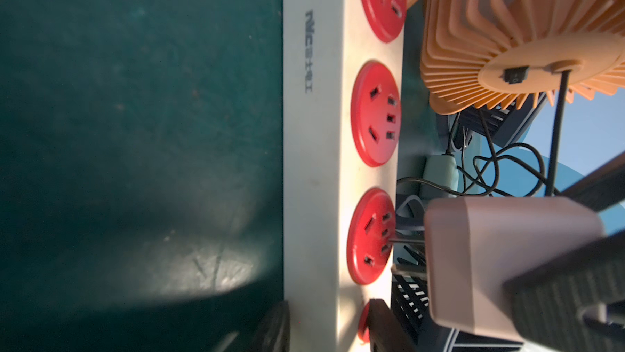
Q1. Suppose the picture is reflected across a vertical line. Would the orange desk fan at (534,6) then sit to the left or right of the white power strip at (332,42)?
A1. Left.

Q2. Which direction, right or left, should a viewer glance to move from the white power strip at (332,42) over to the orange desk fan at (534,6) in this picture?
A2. Right.

